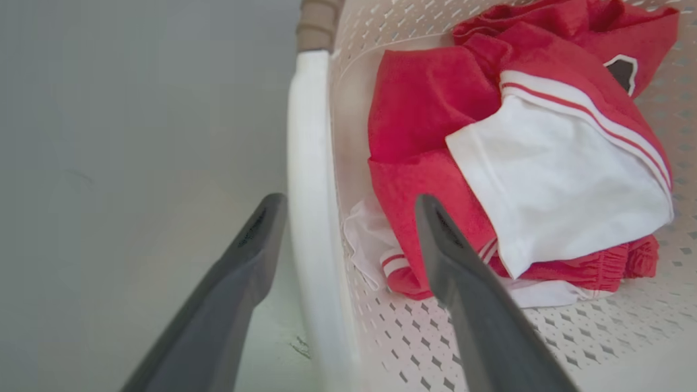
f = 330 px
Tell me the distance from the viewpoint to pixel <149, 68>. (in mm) Close to 194 mm.
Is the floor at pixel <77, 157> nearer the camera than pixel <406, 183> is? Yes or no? No
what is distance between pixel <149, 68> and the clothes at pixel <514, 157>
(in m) I get 0.216 m.
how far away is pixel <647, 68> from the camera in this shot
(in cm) 19.8 cm, roughly.
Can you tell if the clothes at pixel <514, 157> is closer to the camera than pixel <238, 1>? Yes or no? Yes
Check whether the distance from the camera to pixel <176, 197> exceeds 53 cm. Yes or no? No
